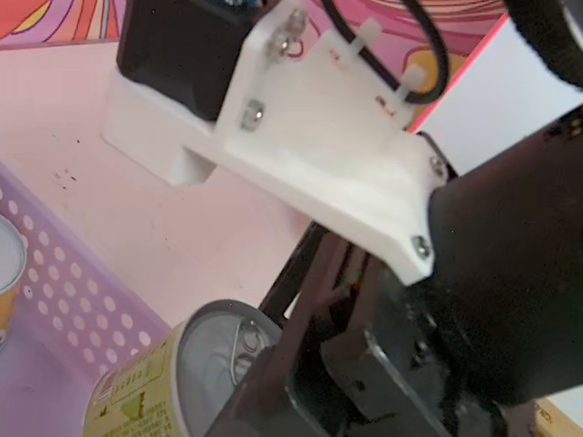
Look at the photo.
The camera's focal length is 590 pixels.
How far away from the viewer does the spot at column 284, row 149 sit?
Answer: approx. 15.2 cm
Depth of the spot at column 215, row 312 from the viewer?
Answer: approx. 22.9 cm
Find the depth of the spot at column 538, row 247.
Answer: approx. 13.7 cm
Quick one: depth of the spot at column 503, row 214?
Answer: approx. 14.3 cm
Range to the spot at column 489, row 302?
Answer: approx. 14.4 cm
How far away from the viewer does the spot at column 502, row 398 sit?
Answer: approx. 15.4 cm
